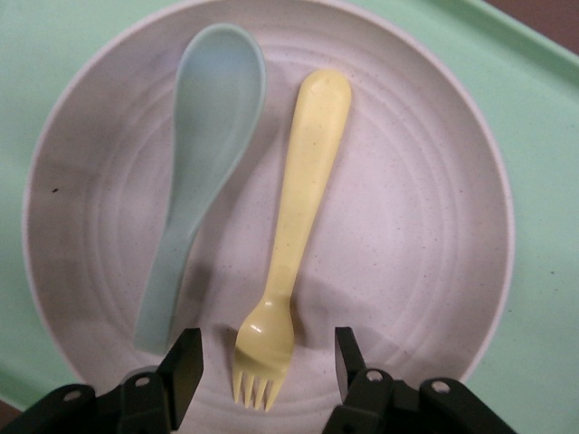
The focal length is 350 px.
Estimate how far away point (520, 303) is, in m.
0.16
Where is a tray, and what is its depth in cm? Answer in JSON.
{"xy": [521, 79], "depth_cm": 15.0}
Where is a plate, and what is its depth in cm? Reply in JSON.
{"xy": [407, 264], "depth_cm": 16.3}
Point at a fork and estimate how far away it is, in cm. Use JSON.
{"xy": [264, 344], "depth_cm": 15.8}
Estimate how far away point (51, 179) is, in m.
0.15
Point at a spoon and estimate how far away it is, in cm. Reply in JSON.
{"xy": [220, 88], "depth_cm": 14.2}
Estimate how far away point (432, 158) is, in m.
0.16
